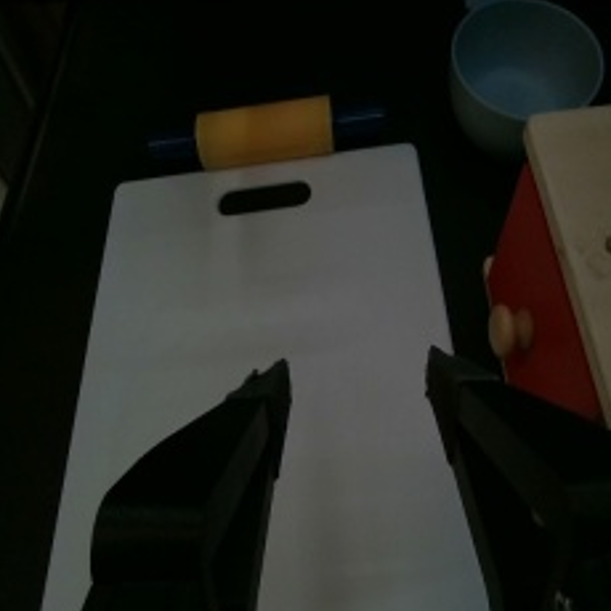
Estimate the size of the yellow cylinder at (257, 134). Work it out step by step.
Physical size ≈ 10.7 cm
Opposite edges: (199, 142), (330, 124)
Size in the image = sqrt((330 - 199)^2 + (142 - 124)^2) = 132 px
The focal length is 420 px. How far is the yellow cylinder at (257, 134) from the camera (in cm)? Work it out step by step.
Distance from the camera = focal length * physical size / size in the image = 420 * 10.7 / 132 = 34.0 cm
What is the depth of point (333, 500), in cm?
25.5
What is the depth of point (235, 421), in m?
0.10
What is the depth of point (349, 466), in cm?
26.2
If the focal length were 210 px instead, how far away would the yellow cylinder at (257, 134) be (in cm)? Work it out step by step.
Distance from the camera = focal length * physical size / size in the image = 210 * 10.7 / 132 = 17.0 cm
